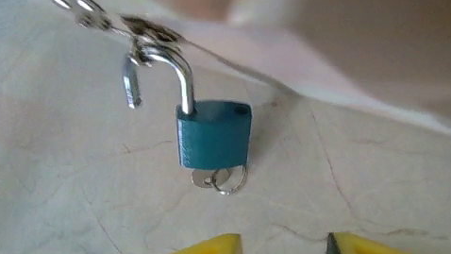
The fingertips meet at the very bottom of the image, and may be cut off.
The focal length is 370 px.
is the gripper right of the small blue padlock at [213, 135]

Yes

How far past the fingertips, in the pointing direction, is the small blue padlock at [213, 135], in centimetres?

About 3.8 cm, forward only.

